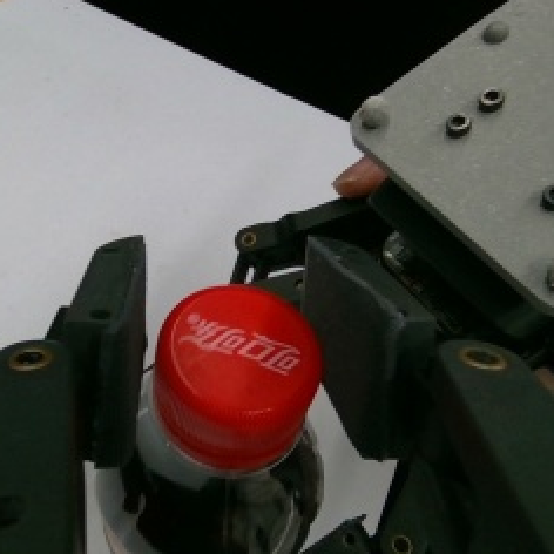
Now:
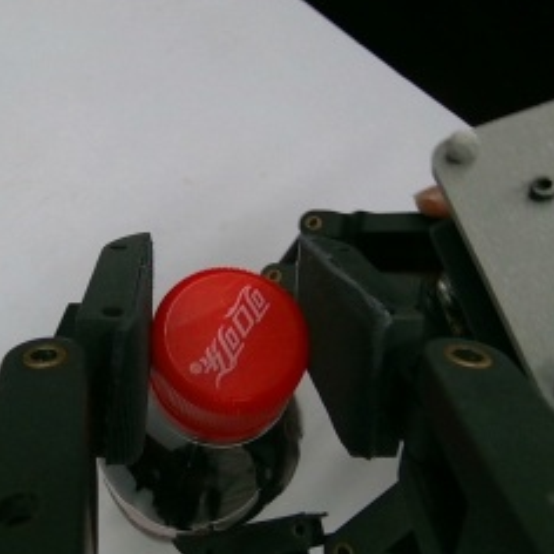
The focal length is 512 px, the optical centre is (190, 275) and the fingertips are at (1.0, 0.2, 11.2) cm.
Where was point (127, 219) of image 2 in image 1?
[64, 283]
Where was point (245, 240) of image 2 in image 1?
[184, 276]
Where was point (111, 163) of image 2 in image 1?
[34, 233]
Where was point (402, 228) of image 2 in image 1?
[332, 217]
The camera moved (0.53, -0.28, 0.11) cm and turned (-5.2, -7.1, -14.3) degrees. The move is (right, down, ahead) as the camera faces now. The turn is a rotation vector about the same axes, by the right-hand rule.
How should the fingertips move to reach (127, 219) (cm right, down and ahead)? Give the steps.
In image 1: (64, 283)
Lens distortion: small
Corrected for the turn = (64, 283) rotated by (5.2, 7.1, 14.3) degrees = (136, 214)
Parallax in x = 136 - 127 = 9 px, too small to triangulate
Depth by eye ≈ 33.3 cm
Right of the camera = (x - centre x) × depth / focal length = (127 - 190) × 33.3 / 512 = -4.1 cm
Down from the camera = (y - centre y) × depth / focal length = (219 - 275) × 33.3 / 512 = -3.6 cm
Offset = (right, down, depth) - fingertips = (-4.1, -3.6, 33.3) - (1.0, 0.2, 11.2) = (-5.1, -3.8, 22.1) cm
Between the fingers? no
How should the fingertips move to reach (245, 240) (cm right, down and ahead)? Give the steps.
In image 1: (184, 276)
Lens distortion: small
Corrected for the turn = (184, 276) rotated by (5.2, 7.1, 14.3) degrees = (253, 236)
Parallax in x = 253 - 245 = 8 px, too small to triangulate
Depth by eye ≈ 34.3 cm
Right of the camera = (x - centre x) × depth / focal length = (245 - 190) × 34.3 / 512 = 3.7 cm
Down from the camera = (y - centre y) × depth / focal length = (240 - 275) × 34.3 / 512 = -2.3 cm
Offset = (right, down, depth) - fingertips = (3.7, -2.3, 34.3) - (1.0, 0.2, 11.2) = (2.7, -2.5, 23.1) cm
Between the fingers? no
